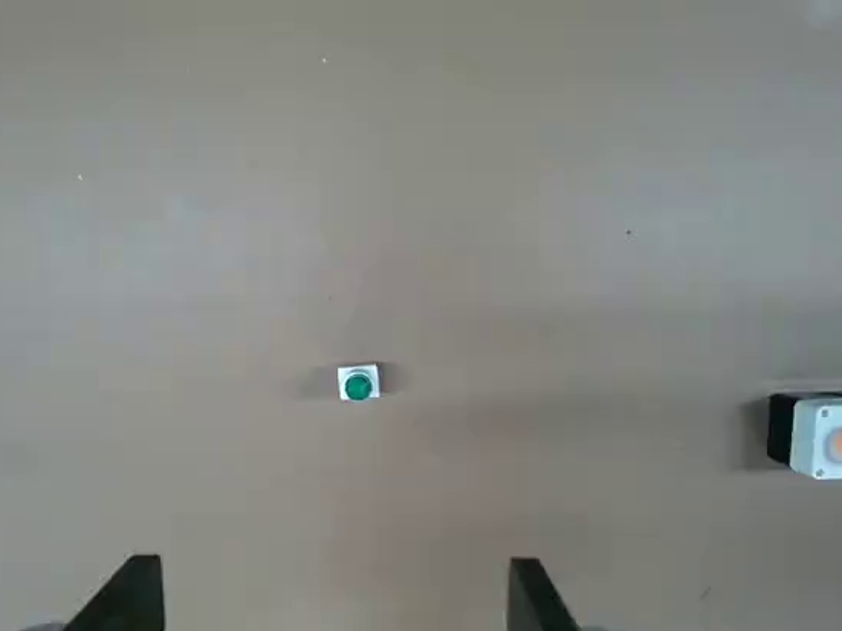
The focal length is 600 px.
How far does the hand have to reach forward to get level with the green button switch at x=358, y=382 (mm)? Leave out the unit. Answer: 384
